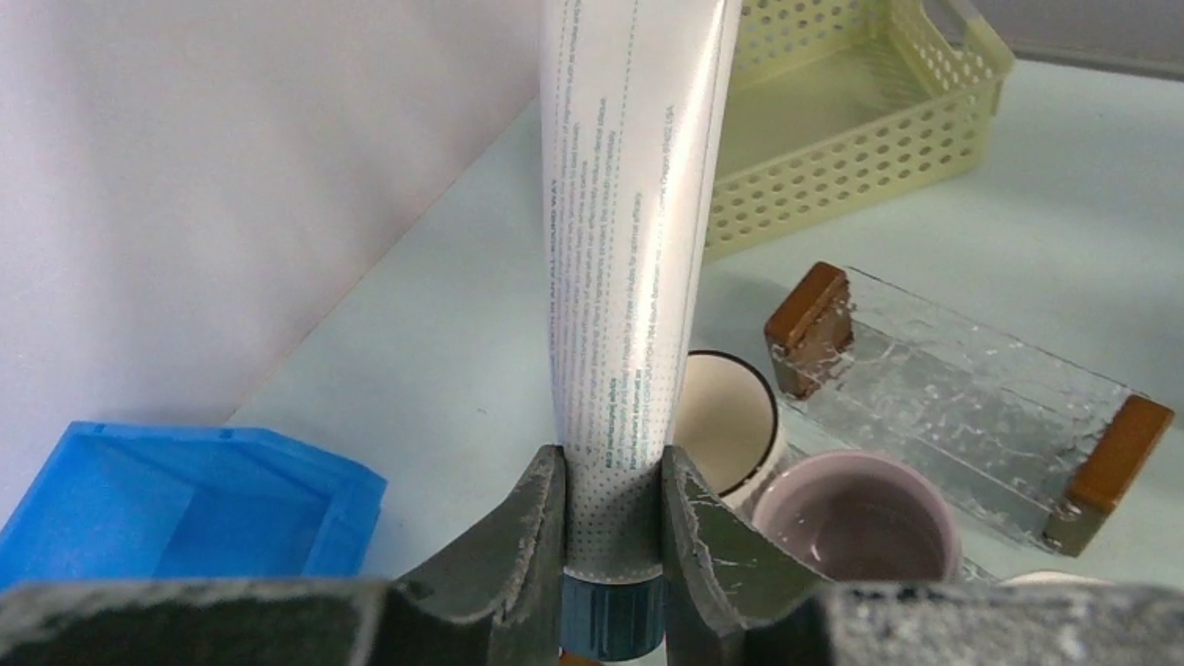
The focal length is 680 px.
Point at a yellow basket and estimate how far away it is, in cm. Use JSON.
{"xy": [862, 101], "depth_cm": 57.3}
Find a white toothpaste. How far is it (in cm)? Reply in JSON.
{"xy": [636, 54], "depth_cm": 9.9}
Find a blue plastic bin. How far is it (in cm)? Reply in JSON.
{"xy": [156, 501], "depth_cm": 55.7}
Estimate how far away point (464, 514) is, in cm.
49.2
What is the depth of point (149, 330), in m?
0.573
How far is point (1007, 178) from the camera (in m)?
0.486
